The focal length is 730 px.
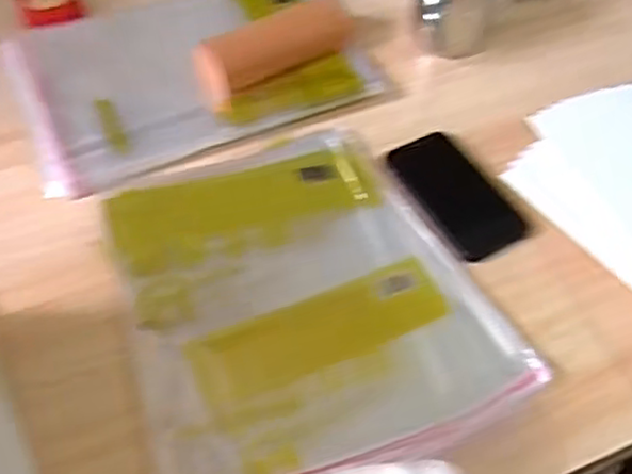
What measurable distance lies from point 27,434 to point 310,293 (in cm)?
24.2

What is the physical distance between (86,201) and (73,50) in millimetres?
231

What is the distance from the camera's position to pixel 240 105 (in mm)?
750

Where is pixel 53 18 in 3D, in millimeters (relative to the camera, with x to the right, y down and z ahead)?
(-277, -231, 842)

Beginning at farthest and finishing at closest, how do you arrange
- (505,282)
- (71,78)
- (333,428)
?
(71,78) > (505,282) > (333,428)

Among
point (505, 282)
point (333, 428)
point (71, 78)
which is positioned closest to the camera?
point (333, 428)

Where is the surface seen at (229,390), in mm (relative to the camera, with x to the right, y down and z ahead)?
(-67, 120, 574)

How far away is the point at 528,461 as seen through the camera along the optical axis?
54.5cm

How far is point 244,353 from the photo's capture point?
0.60 meters

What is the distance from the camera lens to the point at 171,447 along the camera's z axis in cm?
54.6

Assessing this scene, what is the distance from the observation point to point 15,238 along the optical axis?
66.3 cm

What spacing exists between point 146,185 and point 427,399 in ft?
1.09

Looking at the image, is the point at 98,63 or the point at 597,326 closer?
the point at 597,326

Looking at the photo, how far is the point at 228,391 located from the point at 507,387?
0.22 meters

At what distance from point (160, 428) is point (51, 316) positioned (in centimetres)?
13.6

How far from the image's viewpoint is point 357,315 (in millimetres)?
616

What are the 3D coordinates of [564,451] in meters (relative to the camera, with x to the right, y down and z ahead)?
(0.195, 0.168, 0.551)

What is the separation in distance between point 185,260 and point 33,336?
0.439 feet

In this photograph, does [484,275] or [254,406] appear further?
[484,275]

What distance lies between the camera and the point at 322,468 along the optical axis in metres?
0.53

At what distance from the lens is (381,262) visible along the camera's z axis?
64.6 cm

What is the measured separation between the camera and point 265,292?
635mm

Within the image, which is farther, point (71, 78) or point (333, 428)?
point (71, 78)
